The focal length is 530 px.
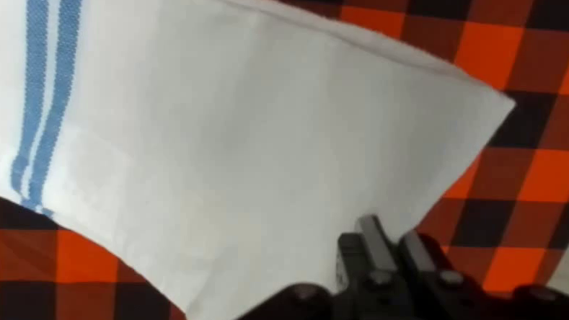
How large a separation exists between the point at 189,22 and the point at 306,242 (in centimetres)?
8.7

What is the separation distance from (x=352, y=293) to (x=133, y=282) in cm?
28.4

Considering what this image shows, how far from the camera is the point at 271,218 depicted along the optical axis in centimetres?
19.5

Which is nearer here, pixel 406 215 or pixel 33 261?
pixel 406 215

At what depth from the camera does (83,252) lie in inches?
14.28

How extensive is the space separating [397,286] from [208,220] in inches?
4.07

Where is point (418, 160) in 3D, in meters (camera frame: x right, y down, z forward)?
(0.041, 0.000, 0.164)

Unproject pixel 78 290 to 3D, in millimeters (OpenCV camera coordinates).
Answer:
(-147, 94, 373)

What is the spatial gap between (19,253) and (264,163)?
247 millimetres

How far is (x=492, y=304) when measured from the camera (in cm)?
11.7

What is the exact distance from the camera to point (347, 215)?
0.176 meters

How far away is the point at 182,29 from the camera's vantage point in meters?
0.188

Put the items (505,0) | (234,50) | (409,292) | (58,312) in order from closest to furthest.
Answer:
(409,292)
(234,50)
(505,0)
(58,312)

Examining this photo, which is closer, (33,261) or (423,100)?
(423,100)

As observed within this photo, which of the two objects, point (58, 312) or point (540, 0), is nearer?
point (540, 0)

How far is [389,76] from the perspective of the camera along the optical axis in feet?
0.555

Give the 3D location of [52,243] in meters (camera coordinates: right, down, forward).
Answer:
(-0.158, 0.057, 0.358)

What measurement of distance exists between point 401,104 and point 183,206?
0.315 feet

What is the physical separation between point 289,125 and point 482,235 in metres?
0.268

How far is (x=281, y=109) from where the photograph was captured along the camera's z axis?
0.605 feet

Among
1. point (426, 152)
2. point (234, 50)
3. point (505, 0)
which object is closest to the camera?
point (426, 152)

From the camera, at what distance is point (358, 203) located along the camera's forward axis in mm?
173

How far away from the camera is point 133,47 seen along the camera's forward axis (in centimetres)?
19.5
